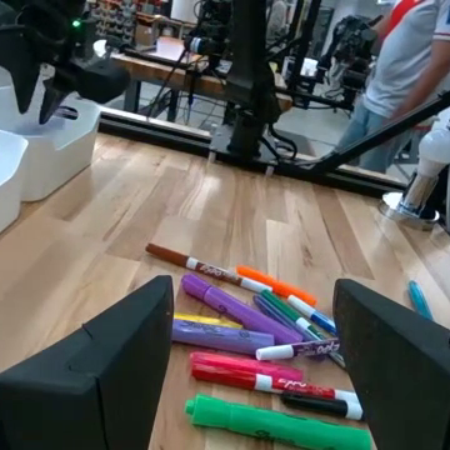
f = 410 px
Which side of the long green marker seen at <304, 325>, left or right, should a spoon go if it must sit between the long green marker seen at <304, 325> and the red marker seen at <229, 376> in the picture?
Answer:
Left.
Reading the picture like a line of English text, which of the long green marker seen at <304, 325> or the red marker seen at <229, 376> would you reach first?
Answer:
The red marker.
